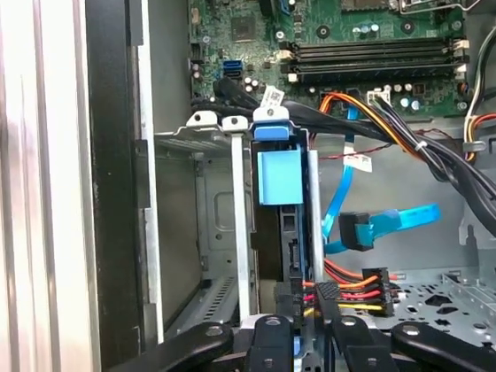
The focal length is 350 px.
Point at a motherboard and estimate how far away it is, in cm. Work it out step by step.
Position in the image: (306, 21)
Edges: (189, 32), (463, 32)
Span in pixels = 463 − 189 = 274 px
Physical span ≈ 24.4 cm
Distance from the camera = focal length × physical span / span in pixels = 350 × 24.4 / 274 = 31.2 cm
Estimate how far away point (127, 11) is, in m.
0.159
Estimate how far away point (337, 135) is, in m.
0.279
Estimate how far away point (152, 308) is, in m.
0.162
